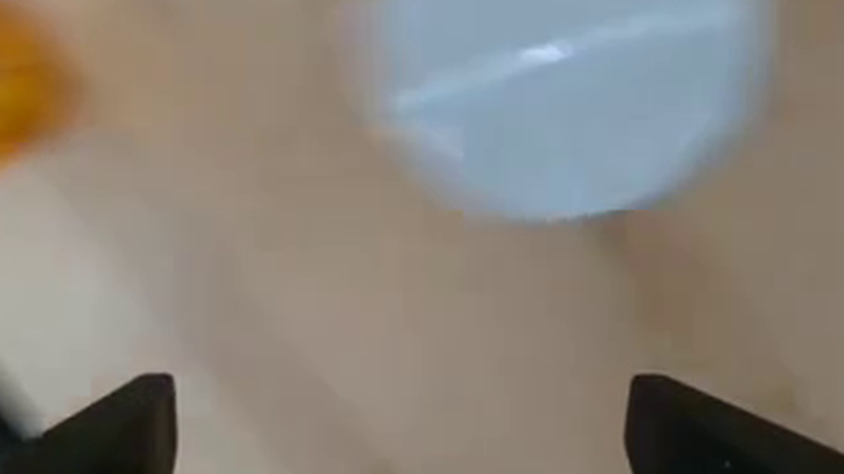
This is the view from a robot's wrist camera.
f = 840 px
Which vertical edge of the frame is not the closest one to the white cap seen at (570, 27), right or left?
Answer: left
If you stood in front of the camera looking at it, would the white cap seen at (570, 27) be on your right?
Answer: no
